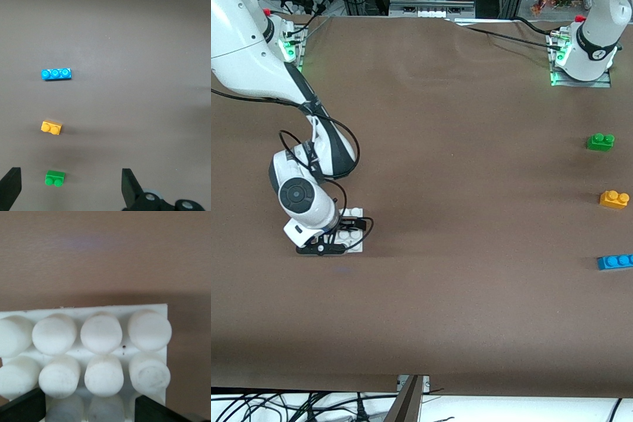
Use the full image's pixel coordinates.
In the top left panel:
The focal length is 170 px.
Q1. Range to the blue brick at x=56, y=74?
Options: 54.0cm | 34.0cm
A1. 54.0cm

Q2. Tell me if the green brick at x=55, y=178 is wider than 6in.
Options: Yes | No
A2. No

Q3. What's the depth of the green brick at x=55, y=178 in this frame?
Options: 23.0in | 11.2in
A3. 23.0in

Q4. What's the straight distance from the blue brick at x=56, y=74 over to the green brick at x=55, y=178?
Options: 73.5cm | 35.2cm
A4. 35.2cm

